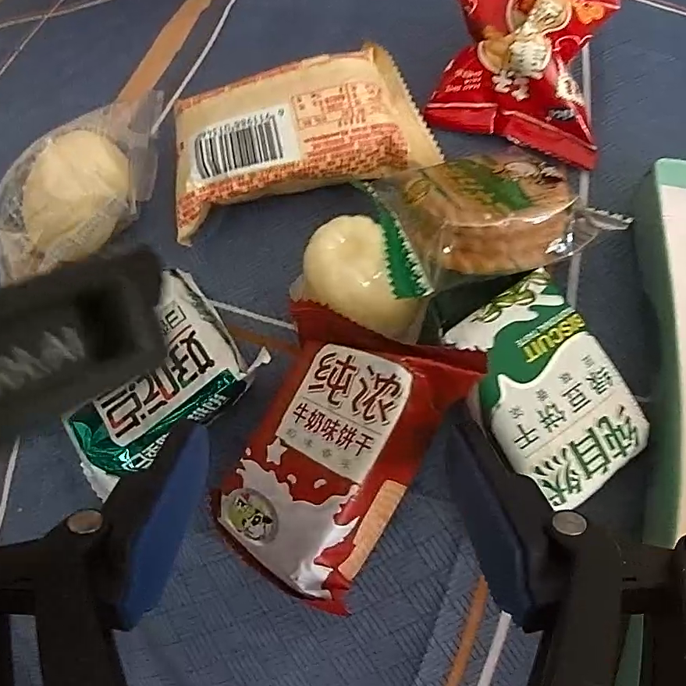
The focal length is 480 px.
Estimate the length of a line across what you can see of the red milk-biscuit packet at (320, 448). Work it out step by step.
Physical span ≈ 4.4 cm
Opposite edges: (259, 424), (409, 485)
Apparent span = √((409 − 259)² + (485 − 424)²) = 162 px
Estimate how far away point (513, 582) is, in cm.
6.1
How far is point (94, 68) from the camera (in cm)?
26.1
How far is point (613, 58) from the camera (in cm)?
17.6
